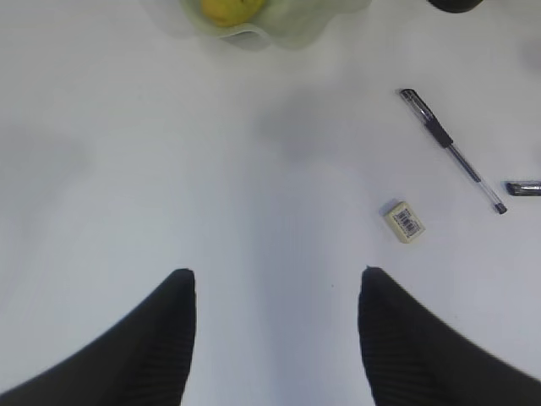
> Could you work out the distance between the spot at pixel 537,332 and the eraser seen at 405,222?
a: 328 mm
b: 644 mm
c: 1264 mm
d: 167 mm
d
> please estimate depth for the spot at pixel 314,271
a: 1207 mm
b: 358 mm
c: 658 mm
b
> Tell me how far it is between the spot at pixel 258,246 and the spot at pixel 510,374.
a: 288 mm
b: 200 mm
a
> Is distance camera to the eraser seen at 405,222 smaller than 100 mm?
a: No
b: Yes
a
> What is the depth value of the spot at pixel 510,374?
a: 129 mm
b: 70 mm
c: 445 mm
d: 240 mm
b
